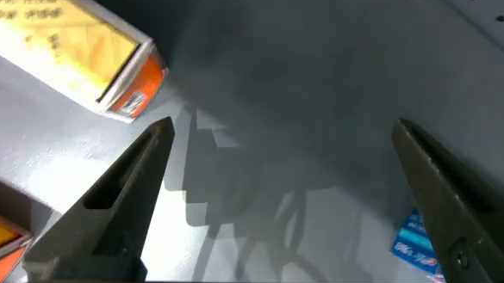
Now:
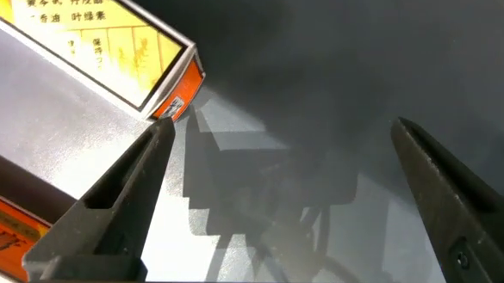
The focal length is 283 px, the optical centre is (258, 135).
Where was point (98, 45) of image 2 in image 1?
[54, 41]
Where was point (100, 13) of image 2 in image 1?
[54, 11]
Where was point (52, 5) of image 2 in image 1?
[6, 4]
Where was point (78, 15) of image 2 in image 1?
[32, 14]
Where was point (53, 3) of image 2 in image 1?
[6, 2]
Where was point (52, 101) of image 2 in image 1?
[11, 97]
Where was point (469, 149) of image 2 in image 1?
hidden
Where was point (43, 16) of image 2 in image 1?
out of view
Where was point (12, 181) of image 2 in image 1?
out of view
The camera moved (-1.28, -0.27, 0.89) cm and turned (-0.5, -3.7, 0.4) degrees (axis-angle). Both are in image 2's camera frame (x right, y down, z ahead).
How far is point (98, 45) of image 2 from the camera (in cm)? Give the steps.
In image 1: (54, 41)
Lens distortion: small
With the camera's turn undone = (54, 41) rotated by (0.5, 3.7, -0.4) degrees = (79, 44)
Parallax in x = 79 - 98 = -19 px
Pixels from centre = 79 - 258 = -179 px
Depth = (focal length * move right - pixels from centre * move ahead) / parallax = (283 * (-1.28) - (-179) * 0.89) / (-19) = (-362.24 - (-159.31)) / (-19) = -202.93 / (-19) = 10.7 cm
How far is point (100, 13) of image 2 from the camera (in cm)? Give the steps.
In image 1: (54, 11)
Lens distortion: small
With the camera's turn undone = (54, 11) rotated by (0.5, 3.7, -0.4) degrees = (79, 15)
Parallax in x = 79 - 100 = -21 px
Pixels from centre = 79 - 258 = -179 px
Depth = (focal length * move right - pixels from centre * move ahead) / parallax = (283 * (-1.28) - (-179) * 0.89) / (-21) = (-362.24 - (-159.31)) / (-21) = -202.93 / (-21) = 9.7 cm
